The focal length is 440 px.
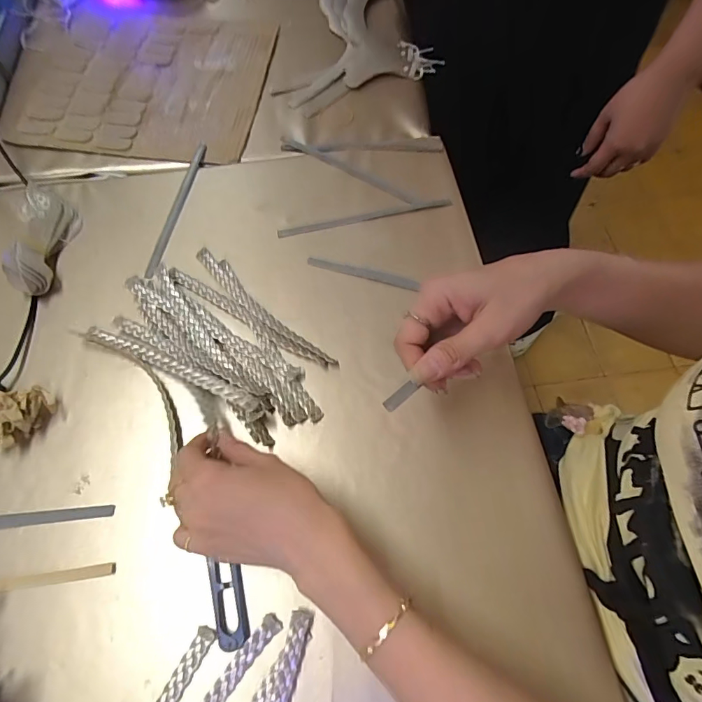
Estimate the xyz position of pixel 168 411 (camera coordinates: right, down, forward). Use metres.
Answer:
(-0.157, 0.052, 0.374)

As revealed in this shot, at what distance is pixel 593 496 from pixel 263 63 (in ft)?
2.094

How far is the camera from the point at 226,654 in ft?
0.981

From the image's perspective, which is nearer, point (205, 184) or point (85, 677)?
point (85, 677)

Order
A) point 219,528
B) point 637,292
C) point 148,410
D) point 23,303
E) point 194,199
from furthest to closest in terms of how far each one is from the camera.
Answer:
point 194,199 → point 23,303 → point 148,410 → point 637,292 → point 219,528

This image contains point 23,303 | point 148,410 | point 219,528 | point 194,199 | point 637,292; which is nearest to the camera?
point 219,528

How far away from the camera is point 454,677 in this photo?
0.231m

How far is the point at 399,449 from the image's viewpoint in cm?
35.6

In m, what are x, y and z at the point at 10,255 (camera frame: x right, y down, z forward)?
(-0.314, -0.088, 0.402)

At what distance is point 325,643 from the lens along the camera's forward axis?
0.305 meters

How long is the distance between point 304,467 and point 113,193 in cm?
38.0

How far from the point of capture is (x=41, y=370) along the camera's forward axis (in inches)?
15.53

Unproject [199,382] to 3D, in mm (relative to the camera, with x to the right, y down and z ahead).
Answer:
(-126, 26, 361)

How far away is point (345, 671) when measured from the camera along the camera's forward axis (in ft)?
0.976

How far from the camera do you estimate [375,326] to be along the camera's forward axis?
16.03 inches

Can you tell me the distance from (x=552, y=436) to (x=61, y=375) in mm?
468

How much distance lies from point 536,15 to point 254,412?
0.673m

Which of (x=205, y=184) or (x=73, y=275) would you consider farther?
(x=205, y=184)

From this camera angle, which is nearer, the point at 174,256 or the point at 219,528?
the point at 219,528

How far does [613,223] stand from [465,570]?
4.692ft

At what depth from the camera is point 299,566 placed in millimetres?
265

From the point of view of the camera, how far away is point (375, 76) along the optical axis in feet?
1.868

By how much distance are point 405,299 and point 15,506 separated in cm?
36.8
